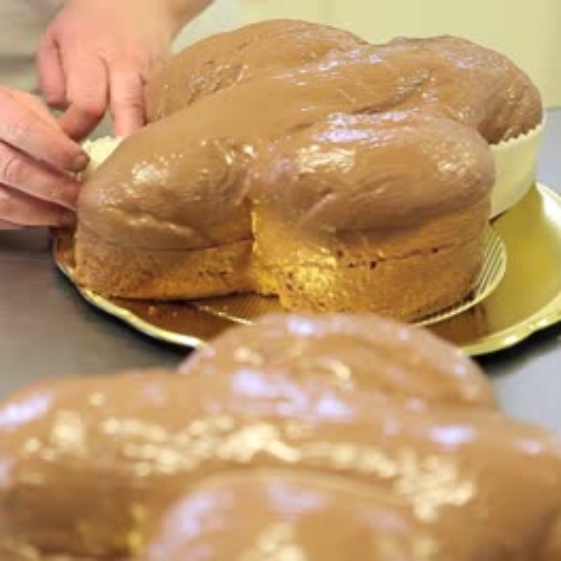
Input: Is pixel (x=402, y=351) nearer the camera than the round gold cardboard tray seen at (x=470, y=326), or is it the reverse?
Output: pixel (x=402, y=351)
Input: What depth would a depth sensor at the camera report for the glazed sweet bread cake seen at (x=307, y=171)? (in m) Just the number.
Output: 1.20
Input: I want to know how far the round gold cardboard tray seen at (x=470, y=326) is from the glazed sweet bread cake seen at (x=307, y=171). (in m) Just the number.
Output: 0.14
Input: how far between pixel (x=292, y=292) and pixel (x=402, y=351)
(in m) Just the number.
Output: 0.33
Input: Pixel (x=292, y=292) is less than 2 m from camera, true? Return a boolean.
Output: true
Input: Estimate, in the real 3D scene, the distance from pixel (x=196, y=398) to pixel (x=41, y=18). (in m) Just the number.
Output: 0.76
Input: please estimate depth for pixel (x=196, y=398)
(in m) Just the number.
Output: 0.87
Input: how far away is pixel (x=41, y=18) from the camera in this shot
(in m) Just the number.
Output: 1.58
